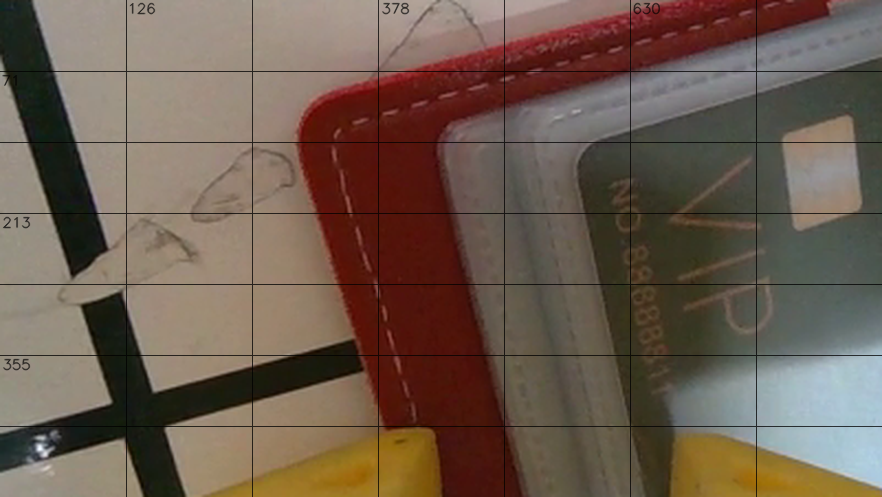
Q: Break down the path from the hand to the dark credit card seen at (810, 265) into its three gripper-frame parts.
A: I can touch the dark credit card seen at (810, 265) with my fingertips by moving 29 millimeters to the right, 18 millimeters up and 13 millimeters forward.
